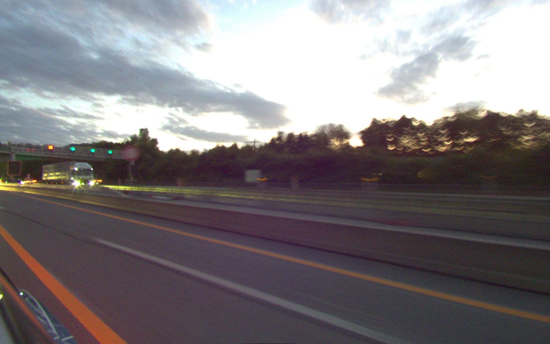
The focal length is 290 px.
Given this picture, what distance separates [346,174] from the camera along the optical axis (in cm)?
3474

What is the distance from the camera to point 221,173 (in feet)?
164

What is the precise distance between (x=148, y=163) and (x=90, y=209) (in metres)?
61.9

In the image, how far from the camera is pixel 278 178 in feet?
133

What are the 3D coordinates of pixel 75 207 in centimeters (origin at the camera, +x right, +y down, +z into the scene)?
(-965, 172, 1410)

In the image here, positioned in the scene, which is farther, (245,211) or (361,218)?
(245,211)

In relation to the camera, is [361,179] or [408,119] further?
[408,119]

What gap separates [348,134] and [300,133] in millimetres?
10623

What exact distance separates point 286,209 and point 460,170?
22.8 meters

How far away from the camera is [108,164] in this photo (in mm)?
76096

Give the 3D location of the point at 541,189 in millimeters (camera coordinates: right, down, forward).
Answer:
(20088, 1321, 21230)

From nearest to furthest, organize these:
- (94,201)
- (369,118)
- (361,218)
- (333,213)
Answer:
(361,218) → (333,213) → (94,201) → (369,118)

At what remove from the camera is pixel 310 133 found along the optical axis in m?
64.9

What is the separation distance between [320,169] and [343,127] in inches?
858

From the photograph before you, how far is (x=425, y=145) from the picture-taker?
144ft

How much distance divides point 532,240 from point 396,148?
144 ft

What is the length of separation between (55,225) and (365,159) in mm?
31451

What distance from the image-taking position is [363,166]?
34105mm

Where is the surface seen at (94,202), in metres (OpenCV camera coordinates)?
(-8.89, 1.53, 14.38)

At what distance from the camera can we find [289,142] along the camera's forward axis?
64.3 meters

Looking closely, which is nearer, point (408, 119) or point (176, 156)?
point (408, 119)

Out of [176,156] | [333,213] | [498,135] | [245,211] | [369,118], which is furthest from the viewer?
[176,156]

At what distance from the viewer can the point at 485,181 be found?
83.4 ft
